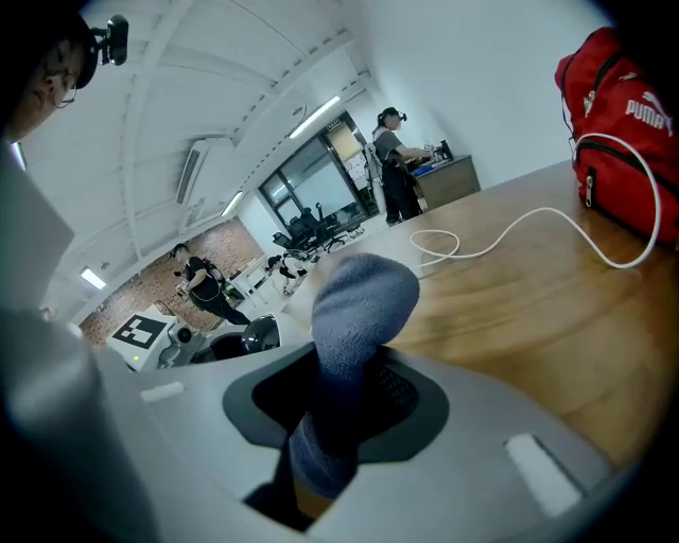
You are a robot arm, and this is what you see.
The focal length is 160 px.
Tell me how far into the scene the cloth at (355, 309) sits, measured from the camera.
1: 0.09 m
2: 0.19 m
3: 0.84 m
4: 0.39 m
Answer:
1
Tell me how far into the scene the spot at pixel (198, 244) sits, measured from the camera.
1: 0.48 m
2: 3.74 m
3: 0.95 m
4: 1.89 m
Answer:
2
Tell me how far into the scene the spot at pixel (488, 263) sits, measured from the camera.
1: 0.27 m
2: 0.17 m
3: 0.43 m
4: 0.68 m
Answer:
2
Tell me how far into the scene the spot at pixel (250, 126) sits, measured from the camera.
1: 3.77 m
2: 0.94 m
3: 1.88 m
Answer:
3
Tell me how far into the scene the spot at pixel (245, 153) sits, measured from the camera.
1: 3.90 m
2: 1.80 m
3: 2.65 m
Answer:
3
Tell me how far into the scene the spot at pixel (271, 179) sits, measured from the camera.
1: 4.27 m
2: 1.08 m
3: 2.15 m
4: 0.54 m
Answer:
1
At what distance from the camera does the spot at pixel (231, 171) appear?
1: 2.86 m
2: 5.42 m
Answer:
1
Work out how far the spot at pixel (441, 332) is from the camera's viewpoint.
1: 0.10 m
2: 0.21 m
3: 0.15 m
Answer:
3
